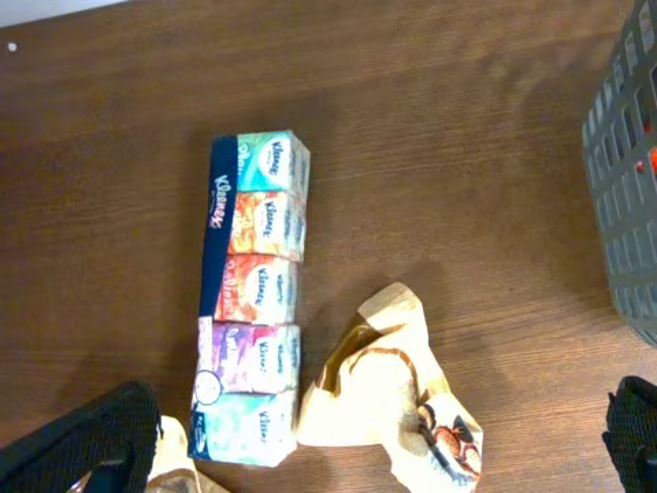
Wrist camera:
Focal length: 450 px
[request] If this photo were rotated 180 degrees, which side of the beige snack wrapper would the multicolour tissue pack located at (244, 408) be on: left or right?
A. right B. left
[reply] A
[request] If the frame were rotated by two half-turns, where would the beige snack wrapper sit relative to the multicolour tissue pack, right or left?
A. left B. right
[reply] B
